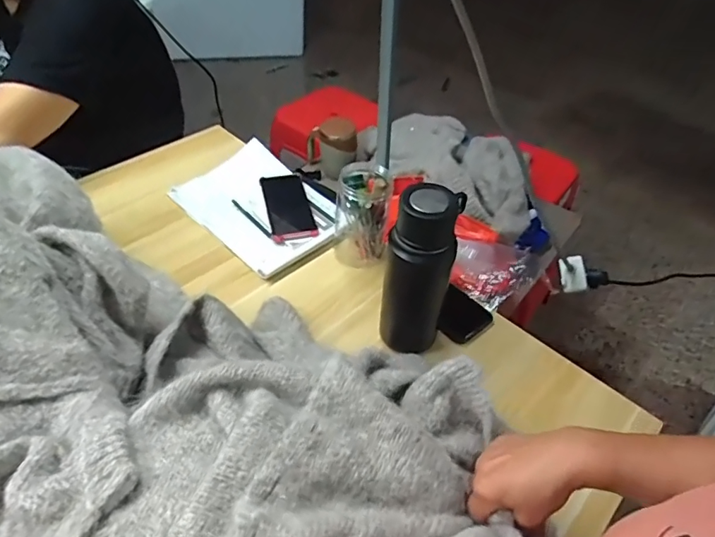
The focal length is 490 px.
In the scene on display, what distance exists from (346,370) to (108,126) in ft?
2.638

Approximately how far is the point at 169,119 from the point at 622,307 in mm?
1491

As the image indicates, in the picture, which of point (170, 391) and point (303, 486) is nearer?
point (303, 486)

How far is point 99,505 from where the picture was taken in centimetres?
36.7

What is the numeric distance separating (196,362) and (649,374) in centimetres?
144.3

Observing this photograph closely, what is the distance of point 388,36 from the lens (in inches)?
24.77

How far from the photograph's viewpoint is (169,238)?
33.94 inches

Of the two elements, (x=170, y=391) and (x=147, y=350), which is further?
(x=147, y=350)

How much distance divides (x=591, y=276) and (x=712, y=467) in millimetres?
464

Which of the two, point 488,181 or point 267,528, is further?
point 488,181

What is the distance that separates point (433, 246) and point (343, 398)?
0.213 meters

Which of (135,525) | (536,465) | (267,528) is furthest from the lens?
(536,465)

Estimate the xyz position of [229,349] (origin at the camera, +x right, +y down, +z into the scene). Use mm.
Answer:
(-155, 98, 607)

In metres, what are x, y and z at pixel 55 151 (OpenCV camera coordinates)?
(-0.544, -0.211, 0.915)

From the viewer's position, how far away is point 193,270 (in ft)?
2.701

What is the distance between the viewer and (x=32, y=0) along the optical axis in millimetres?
847

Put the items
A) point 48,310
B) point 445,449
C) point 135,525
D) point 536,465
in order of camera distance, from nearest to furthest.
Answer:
point 135,525 < point 536,465 < point 445,449 < point 48,310

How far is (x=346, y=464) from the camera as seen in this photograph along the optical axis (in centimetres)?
39.9

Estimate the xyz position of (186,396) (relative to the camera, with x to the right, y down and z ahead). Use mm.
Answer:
(-147, 111, 435)

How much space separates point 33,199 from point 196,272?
0.883 feet

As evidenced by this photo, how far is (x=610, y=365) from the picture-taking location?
1522 millimetres

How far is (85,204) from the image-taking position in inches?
26.50

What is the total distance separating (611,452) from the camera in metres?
0.387
